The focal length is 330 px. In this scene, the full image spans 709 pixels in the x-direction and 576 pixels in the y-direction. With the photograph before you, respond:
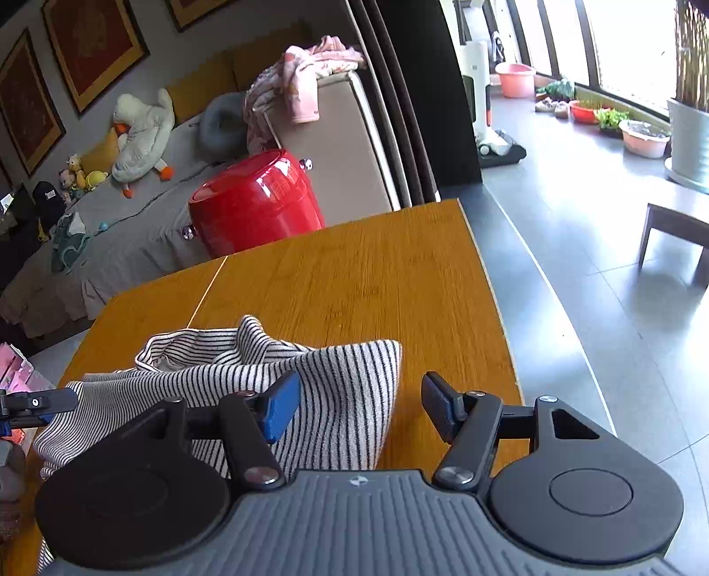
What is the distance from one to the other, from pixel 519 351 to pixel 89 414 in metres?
0.825

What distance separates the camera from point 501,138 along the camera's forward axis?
5.005 feet

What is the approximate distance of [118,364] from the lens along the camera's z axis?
0.290m

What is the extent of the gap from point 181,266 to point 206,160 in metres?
0.640

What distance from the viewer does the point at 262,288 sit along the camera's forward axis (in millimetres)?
300

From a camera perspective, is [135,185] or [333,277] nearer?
[333,277]

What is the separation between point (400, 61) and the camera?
906mm

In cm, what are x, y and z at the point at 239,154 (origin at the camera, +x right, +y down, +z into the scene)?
(-51.1, -62.7, 125.5)

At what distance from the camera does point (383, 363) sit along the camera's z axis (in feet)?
0.512

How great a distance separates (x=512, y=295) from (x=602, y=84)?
237.2cm

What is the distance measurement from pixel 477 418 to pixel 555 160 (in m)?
1.856

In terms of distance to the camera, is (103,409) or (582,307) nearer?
(103,409)

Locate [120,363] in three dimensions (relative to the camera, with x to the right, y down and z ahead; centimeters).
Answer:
(-26.4, 7.0, 29.1)

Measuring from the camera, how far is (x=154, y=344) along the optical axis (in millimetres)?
225

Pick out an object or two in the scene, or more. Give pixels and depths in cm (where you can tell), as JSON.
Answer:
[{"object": "small dark stool", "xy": [674, 231]}, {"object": "red drum stool", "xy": [257, 208], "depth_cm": 55.8}, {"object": "grey sofa", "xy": [133, 213]}, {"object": "black-and-white striped garment", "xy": [222, 368], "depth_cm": 16.4}, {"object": "wooden table", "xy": [355, 275], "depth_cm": 26.6}]

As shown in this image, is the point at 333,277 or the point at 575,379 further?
the point at 575,379

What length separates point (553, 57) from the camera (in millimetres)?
2112

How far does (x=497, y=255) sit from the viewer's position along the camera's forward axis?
1011 mm
